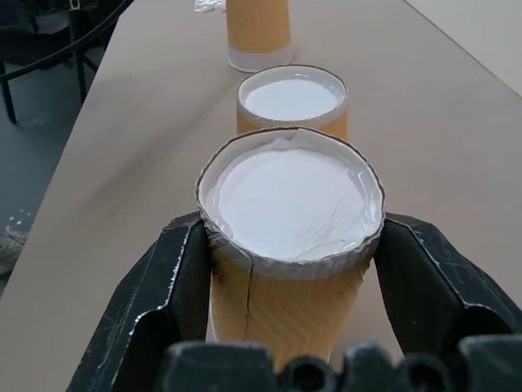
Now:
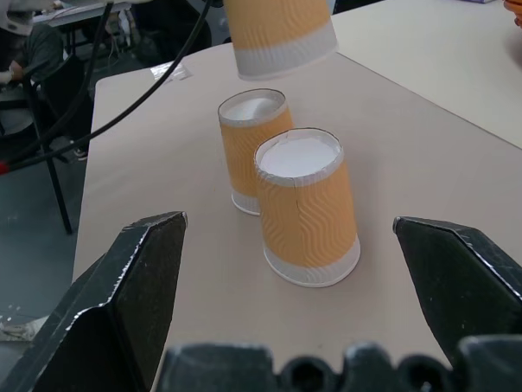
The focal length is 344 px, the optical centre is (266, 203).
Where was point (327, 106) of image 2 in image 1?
[395, 87]
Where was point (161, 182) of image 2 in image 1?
[163, 143]
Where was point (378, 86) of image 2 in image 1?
[467, 72]
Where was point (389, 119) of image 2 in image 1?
[475, 125]
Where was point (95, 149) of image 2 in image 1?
[100, 79]
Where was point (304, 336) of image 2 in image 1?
out of view
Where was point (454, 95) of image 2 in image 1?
out of view
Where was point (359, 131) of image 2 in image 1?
[432, 133]
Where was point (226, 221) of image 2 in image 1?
hidden
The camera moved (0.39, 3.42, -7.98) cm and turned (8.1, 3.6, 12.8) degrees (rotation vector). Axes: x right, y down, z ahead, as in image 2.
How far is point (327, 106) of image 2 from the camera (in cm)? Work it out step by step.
Same point in image 1: (395, 87)
Lens distortion: small
With the camera's turn undone = (395, 87) rotated by (-8.1, -3.6, -12.8) degrees = (345, 119)
Shift in x = 345 − 327 = 18 px
Pixels from centre = 345 − 266 = 79 px
Depth = (focal length × move right − pixels from centre × move ahead) / shift = (344 × 0.39 − 79 × (-7.98)) / 18 = (134.16 − (-630.42)) / 18 = 764.58 / 18 = 42.5 cm
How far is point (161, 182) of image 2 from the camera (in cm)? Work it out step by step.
Same point in image 1: (163, 143)
Lens distortion: small
With the camera's turn undone = (163, 143) rotated by (-8.1, -3.6, -12.8) degrees = (135, 218)
Shift in y = 218 − 182 = 36 px
Pixels from centre = 218 − 203 = 15 px
Depth = (focal length × move down − pixels from centre × move ahead) / shift = (344 × 3.42 − 15 × (-7.98)) / 36 = (1176.48 − (-119.7)) / 36 = 1296.18 / 36 = 36.0 cm
